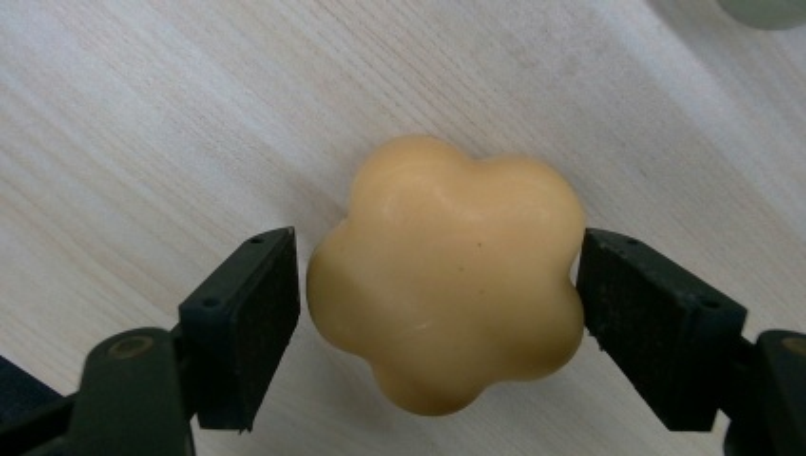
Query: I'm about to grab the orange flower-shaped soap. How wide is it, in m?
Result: 0.049
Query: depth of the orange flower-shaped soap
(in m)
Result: 0.087
